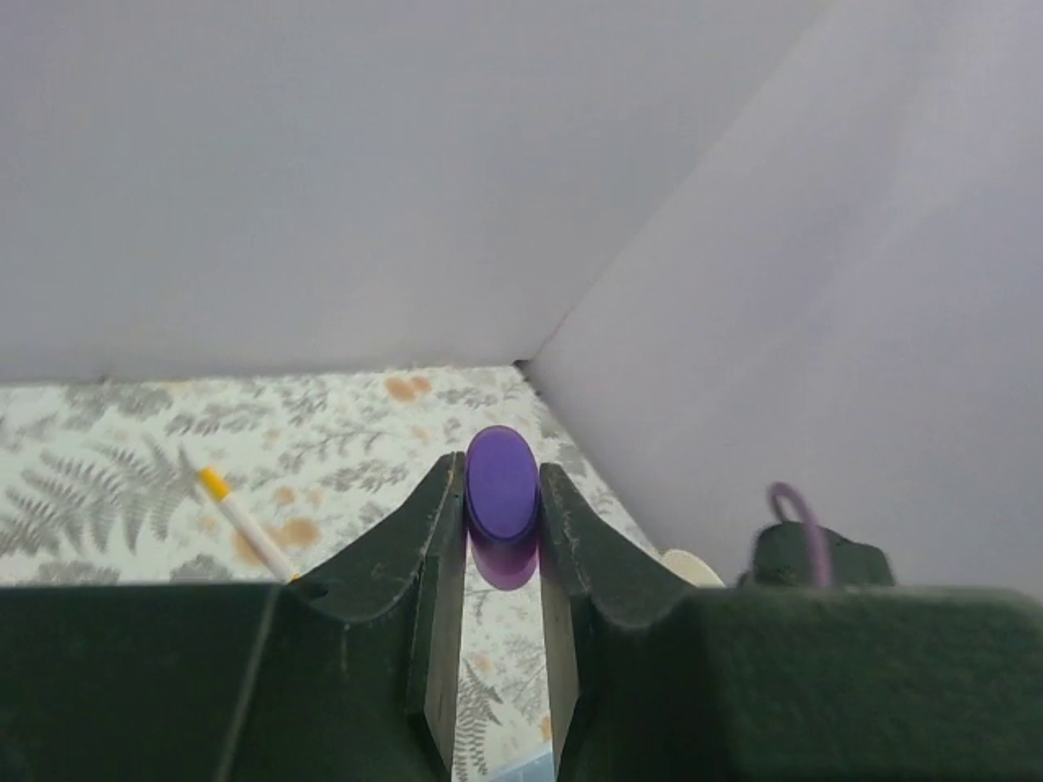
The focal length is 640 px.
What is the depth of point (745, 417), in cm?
81.8
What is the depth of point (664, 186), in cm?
84.2
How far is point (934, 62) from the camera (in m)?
0.673
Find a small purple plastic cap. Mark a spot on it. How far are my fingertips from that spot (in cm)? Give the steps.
Where the fingertips would meet: pixel (502, 474), depth ≈ 14.9 cm
Small purple plastic cap: pixel (501, 476), depth ≈ 12.7 cm
Ahead = object depth - fingertip depth = 12.7 - 14.9 = -2.2 cm
Right of the fingertips ≈ 0.0 cm
Down from the fingertips ≈ -0.2 cm
Total distance = √(ahead² + right² + down²) = √((-2.2)² + 0.0² + (-0.2)²) = 2.2 cm
